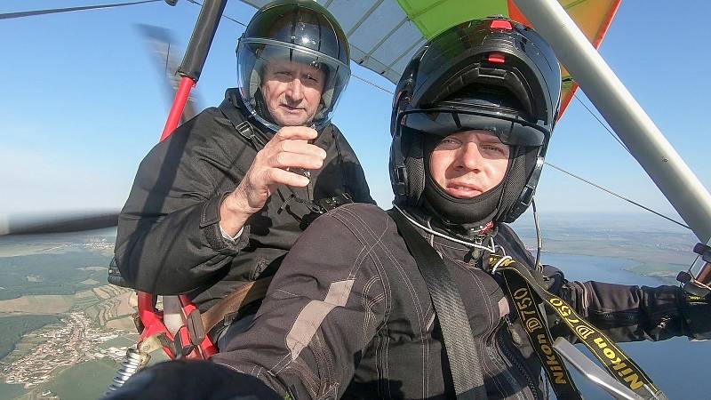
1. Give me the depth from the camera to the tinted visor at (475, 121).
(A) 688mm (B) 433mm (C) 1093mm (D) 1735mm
A
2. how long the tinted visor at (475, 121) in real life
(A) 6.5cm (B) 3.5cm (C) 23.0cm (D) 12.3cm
C
